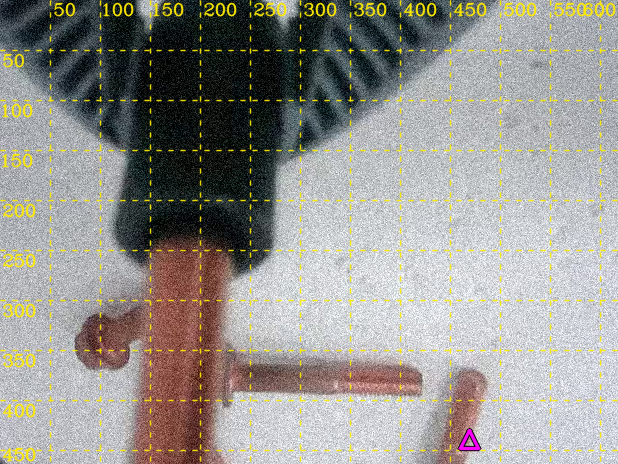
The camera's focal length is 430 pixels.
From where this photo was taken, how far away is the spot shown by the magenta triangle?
approx. 20.3 cm

